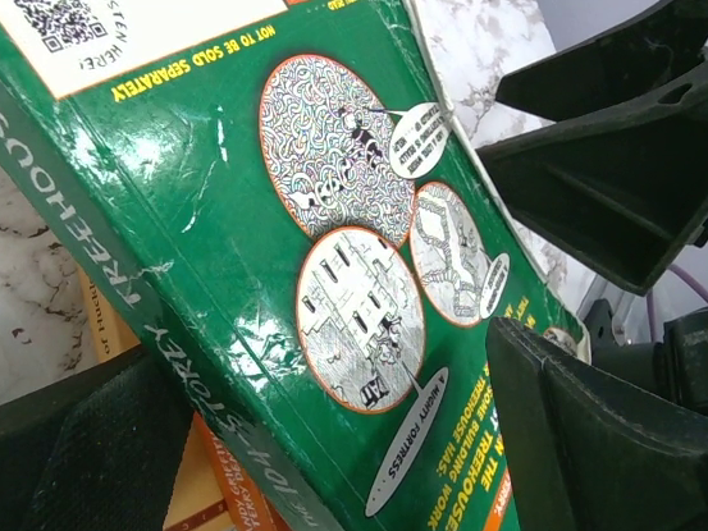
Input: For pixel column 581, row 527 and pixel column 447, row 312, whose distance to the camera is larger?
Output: pixel column 447, row 312
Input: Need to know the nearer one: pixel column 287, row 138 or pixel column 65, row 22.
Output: pixel column 65, row 22
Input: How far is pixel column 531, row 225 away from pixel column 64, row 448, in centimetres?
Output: 16.7 cm
